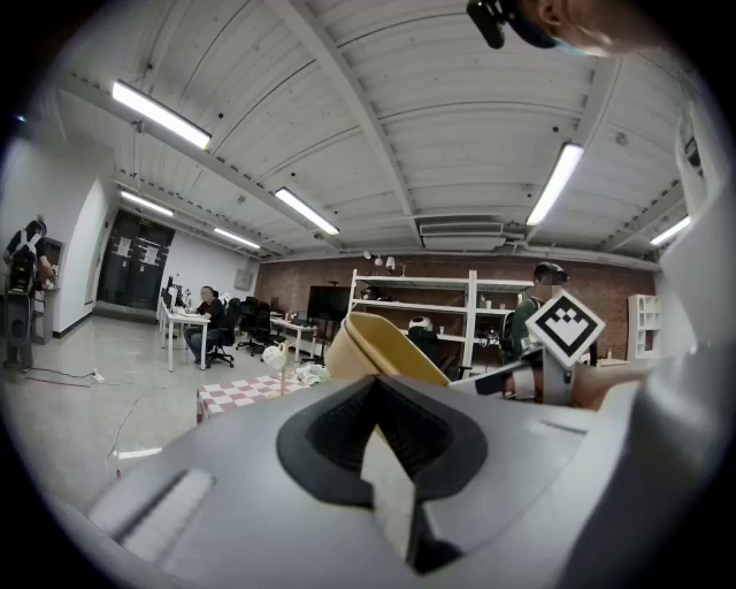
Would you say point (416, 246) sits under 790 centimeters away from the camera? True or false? true
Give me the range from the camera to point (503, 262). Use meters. 2.704 meters, roughly.
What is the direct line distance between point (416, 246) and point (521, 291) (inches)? The distance is about 82.7 inches.
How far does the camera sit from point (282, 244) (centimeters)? Depth: 464.3 centimeters.
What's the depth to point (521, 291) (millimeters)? Around 2377 millimeters.
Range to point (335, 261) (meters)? The camera is 4.208 meters from point (335, 261).
